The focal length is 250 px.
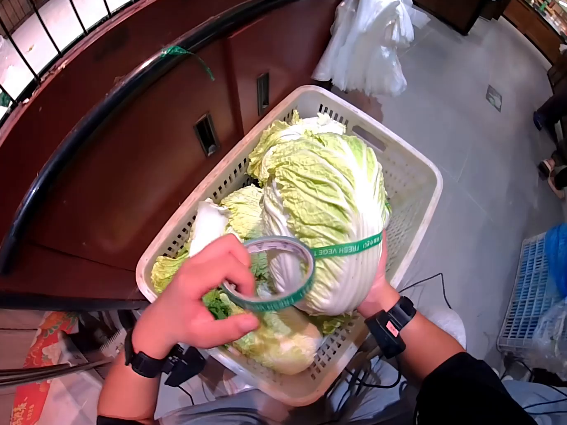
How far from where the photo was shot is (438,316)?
0.369m

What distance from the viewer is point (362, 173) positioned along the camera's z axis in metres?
0.250

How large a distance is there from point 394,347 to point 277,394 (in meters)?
0.226

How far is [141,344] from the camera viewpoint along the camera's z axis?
0.219 metres

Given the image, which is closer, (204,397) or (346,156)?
(346,156)

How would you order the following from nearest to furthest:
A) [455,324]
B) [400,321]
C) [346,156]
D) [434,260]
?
1. [346,156]
2. [400,321]
3. [455,324]
4. [434,260]

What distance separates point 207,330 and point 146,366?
117 mm

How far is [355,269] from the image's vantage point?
0.244 m

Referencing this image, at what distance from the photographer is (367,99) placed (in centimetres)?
104.8

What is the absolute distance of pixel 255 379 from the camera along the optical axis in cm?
36.9

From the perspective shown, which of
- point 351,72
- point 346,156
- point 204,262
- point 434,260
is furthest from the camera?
point 434,260

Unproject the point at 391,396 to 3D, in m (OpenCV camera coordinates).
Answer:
(0.197, 0.334, 0.341)

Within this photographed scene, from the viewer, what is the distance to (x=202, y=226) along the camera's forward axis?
1.613 feet

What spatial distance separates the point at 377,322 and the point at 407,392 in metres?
0.204

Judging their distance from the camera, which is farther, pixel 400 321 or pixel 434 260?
pixel 434 260

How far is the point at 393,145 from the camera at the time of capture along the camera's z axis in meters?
0.559

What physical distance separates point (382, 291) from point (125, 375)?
0.369 metres

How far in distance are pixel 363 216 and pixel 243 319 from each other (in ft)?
0.489

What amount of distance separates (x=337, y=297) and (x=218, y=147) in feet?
1.175

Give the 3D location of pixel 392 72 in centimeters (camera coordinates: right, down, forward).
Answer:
(29.1, -38.7, 57.0)

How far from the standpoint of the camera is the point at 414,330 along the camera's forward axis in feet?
1.019

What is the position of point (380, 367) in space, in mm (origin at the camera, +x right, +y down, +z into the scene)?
(186, 295, 394)
